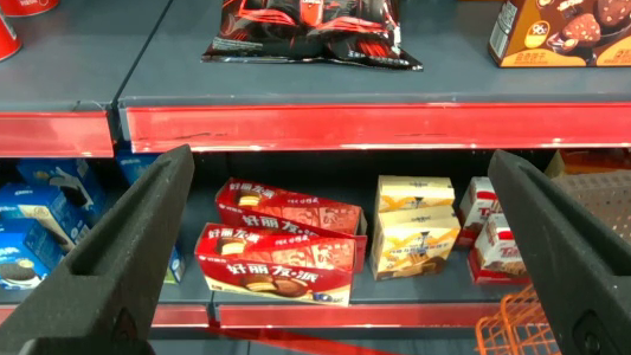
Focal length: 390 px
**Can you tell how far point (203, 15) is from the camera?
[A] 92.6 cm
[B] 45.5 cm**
[B] 45.5 cm

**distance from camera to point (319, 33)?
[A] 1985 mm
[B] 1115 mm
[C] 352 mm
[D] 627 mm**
[C] 352 mm

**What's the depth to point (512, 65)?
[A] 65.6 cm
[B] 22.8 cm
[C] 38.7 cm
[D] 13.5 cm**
[C] 38.7 cm

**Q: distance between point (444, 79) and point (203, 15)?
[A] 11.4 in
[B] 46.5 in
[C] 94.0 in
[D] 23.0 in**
[A] 11.4 in

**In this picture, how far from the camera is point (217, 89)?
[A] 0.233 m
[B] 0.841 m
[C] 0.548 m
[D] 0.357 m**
[D] 0.357 m

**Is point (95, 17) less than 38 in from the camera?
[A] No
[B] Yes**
[B] Yes

